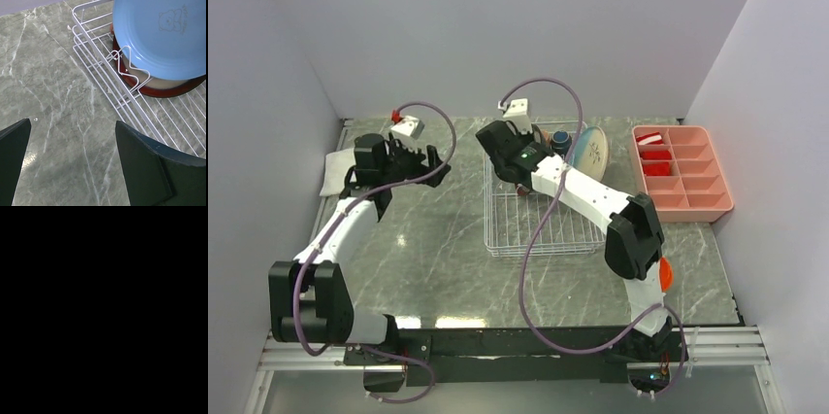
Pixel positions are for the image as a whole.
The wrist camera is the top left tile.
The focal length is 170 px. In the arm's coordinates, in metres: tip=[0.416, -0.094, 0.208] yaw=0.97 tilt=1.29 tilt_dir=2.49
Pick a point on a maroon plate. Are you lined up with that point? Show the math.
Maroon plate: pixel (165, 88)
Where the gripper would land if lowered straight down: (59, 151)
Error right in the image: about 0.208 m
Error up in the image: about 0.125 m
Image right, in the arm's axes = (cos(yaw), sin(yaw)) = (cos(0.97), sin(0.97)) = (0.565, 0.825)
Image up, in the arm's axes = (-sin(yaw), cos(yaw)) = (-0.825, 0.565)
Move = error right * image right + error up * image up = 0.208 * (0.565, 0.825) + 0.125 * (-0.825, 0.565) = (0.014, 0.242) m
Goal = tip + move = (0.416, -0.094) + (0.014, 0.242) = (0.430, 0.148) m
Distance to move = sqrt(0.014^2 + 0.242^2) = 0.242 m
Lined up (within 0.02 m)? 0.242 >= 0.02, so no
